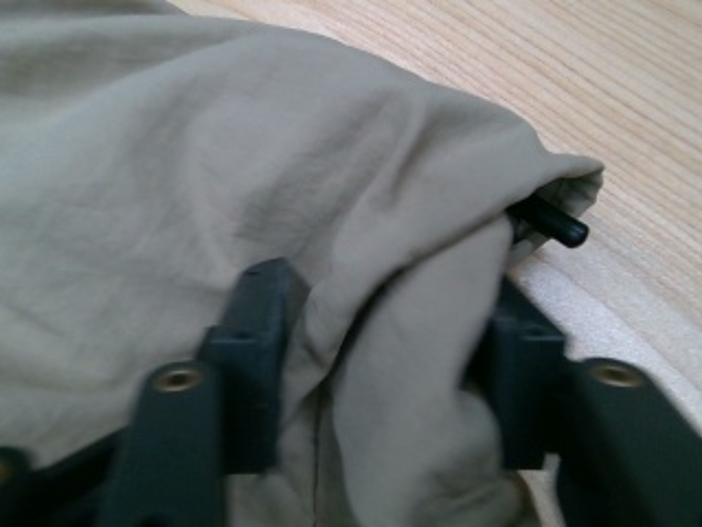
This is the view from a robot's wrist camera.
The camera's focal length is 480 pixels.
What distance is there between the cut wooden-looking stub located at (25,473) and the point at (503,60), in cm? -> The camera can't see the cut wooden-looking stub from here.
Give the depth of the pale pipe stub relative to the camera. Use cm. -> This image doesn't seem to have a pale pipe stub in it.
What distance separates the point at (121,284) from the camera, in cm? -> Around 10.1 cm.
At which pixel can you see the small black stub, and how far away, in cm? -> (556,225), 9.3 cm
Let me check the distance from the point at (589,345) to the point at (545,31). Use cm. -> That's roughly 9.5 cm.
